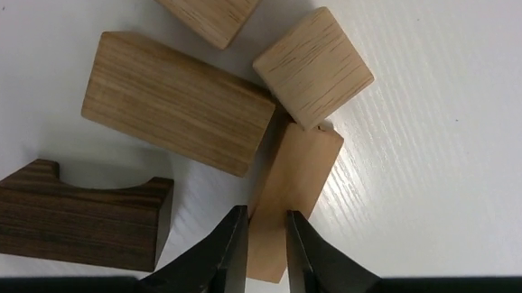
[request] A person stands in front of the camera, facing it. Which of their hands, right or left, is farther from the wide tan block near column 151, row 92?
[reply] Left.
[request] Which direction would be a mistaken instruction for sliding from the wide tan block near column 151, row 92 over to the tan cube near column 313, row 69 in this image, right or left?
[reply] Left.
